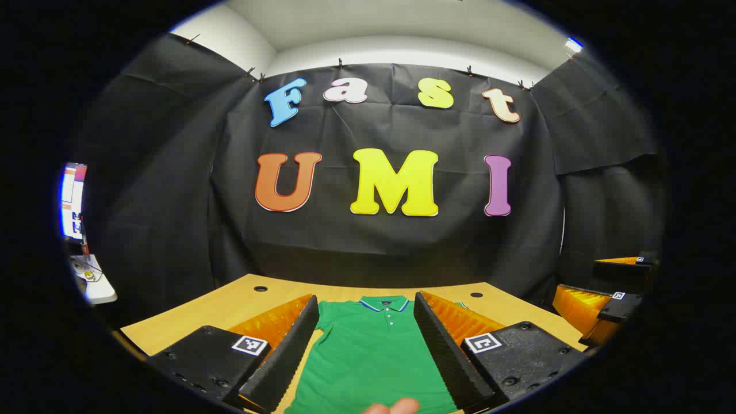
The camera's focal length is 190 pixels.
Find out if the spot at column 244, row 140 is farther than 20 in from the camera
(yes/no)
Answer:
yes
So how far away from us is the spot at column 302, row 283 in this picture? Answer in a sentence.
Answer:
It's about 27.1 in away.
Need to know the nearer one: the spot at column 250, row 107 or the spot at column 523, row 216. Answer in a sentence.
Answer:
I'd say the spot at column 523, row 216.
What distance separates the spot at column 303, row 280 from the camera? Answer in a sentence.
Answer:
It's roughly 28.1 in from the lens.
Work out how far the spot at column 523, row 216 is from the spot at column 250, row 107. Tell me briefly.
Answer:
About 59.1 in.
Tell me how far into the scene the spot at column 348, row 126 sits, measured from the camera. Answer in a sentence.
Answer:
I'd estimate 29.6 in.
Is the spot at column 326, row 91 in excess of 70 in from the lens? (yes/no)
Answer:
no
